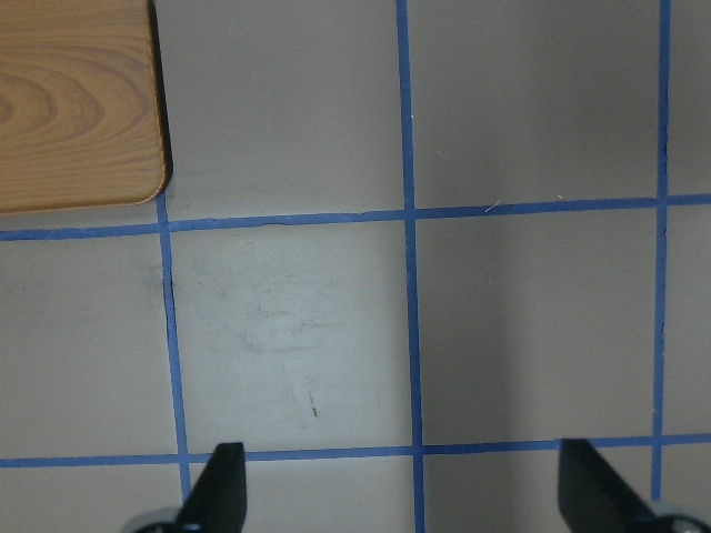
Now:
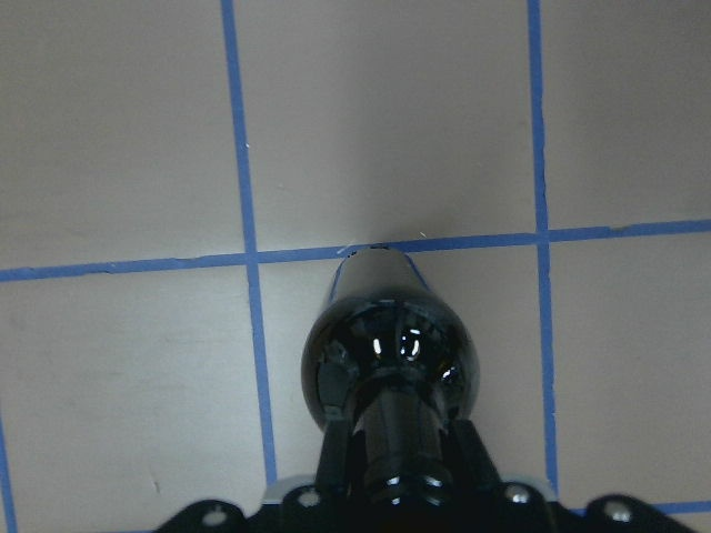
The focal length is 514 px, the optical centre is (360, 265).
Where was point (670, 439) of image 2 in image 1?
out of view
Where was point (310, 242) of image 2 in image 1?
[462, 202]
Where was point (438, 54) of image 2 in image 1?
[581, 42]
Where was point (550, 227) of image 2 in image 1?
[669, 193]
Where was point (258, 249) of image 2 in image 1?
[416, 206]
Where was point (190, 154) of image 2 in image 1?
[361, 122]
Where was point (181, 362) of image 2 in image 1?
[343, 304]
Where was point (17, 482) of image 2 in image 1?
[190, 408]
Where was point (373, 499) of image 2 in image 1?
moved
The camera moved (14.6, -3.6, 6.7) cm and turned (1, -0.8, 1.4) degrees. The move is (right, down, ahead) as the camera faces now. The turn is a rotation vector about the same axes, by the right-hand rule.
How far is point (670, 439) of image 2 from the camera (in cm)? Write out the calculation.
Same point in image 1: out of view, so can't triangulate
Depth ≈ 43.5 cm
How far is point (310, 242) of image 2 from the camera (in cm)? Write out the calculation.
Same point in image 1: (462, 202)
Lens distortion: small
With the camera's turn undone = (462, 202) rotated by (-1, 0.8, -1.4) degrees = (468, 208)
Shift in x = 468 - 310 = 158 px
Pixels from centre = 468 - 360 = 108 px
Depth = (focal length × move right - pixels from centre × move ahead) / shift = (514 × 14.6 - 108 × 6.7) / 158 = (7504.4 - 723.6) / 158 = 6780.8 / 158 = 42.9 cm
